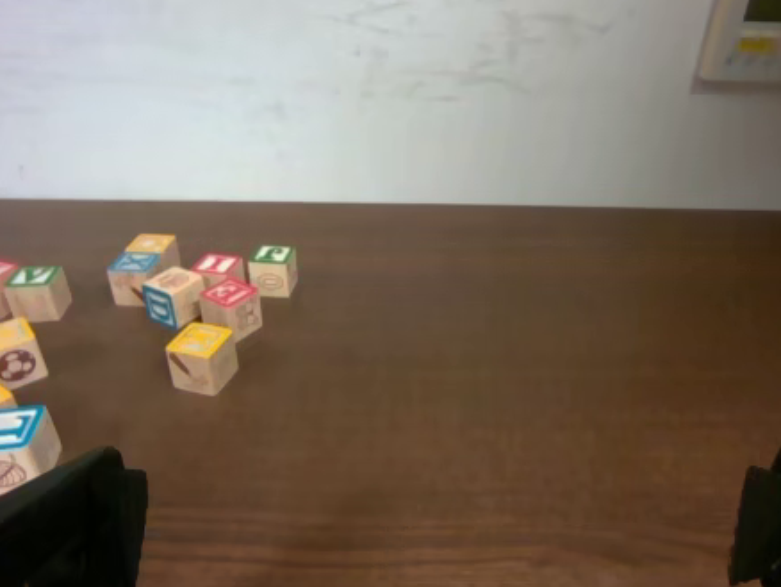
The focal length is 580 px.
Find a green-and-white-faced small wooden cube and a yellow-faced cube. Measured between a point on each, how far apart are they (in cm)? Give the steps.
Green-and-white-faced small wooden cube: pixel (271, 266), depth ≈ 44.7 cm
Yellow-faced cube: pixel (200, 350), depth ≈ 34.8 cm
Gap across the image ≈ 5.5 cm
Depth gap = 44.7 - 34.8 = 9.9 cm
Total distance = √(gap across the image² + depth gap²) = √(5.5² + 9.9²) = 11.3 cm
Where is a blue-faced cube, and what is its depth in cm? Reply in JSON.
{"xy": [11, 450], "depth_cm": 27.7}
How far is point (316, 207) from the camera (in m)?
0.62
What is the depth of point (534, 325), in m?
0.44
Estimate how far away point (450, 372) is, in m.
0.39
